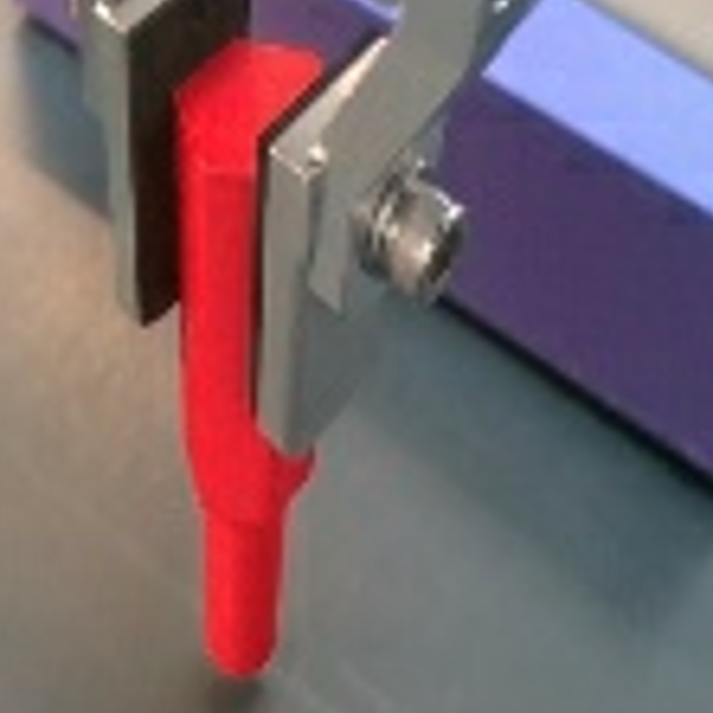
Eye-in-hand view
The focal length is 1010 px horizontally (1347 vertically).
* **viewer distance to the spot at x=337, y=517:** 23.4 centimetres
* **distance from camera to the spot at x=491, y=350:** 26.9 centimetres
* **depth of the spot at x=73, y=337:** 24.8 centimetres
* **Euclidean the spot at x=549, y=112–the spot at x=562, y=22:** 2.5 centimetres
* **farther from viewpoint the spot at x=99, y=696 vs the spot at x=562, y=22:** the spot at x=562, y=22
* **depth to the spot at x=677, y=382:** 24.6 centimetres
